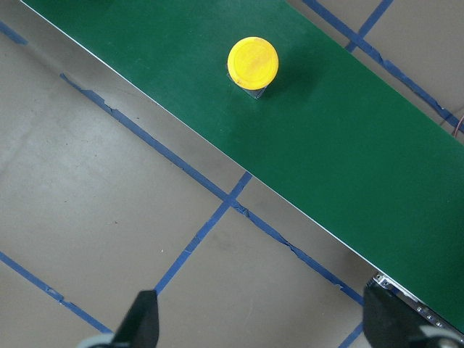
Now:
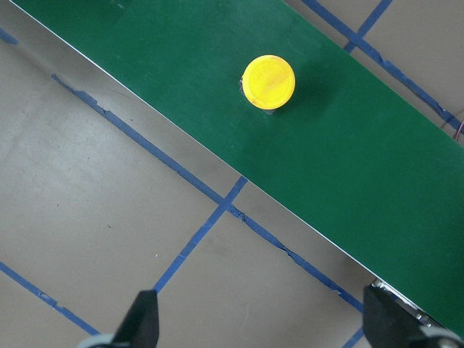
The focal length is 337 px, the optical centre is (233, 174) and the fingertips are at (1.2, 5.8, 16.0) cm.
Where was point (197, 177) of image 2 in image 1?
[202, 174]
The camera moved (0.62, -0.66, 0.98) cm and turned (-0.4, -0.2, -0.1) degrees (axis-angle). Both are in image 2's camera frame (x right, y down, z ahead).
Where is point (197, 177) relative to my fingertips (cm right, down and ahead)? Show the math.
Match in image 1: (202, 174)
Lens distortion: small
Corrected for the turn = (202, 174) rotated by (0.4, 0.2, 0.1) degrees = (203, 172)
Parallax in x = 203 − 197 = 6 px, too small to triangulate
Depth ≈ 40.5 cm
Right of the camera = (x − centre x) × depth ÷ focal length = (197 − 233) × 40.5 ÷ 337 = -4.3 cm
Down from the camera = (y − centre y) × depth ÷ focal length = (177 − 174) × 40.5 ÷ 337 = 0.4 cm
From the fingertips = (right, down, depth) − fingertips = (-4.3, 0.4, 40.5) − (1.2, 5.8, 16.0) = (-5.5, -5.4, 24.5) cm
Is that point where the fingertips would close? no
